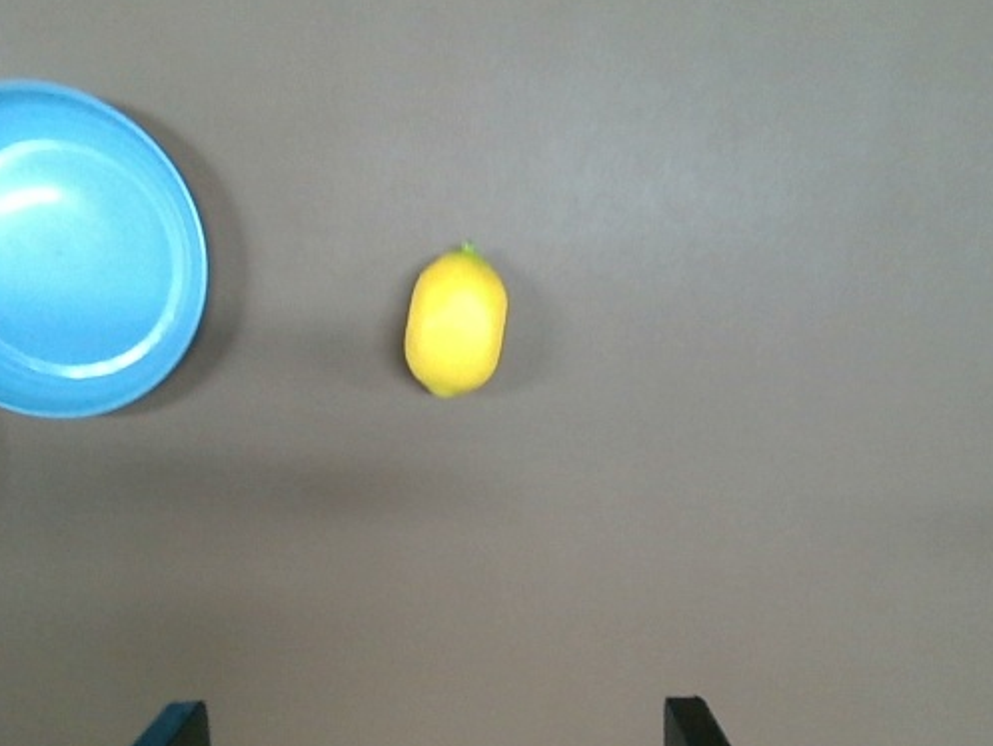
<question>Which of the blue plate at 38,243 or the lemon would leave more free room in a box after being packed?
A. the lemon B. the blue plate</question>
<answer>A</answer>
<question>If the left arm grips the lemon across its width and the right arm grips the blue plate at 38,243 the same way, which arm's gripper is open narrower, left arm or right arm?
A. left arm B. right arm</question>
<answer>A</answer>
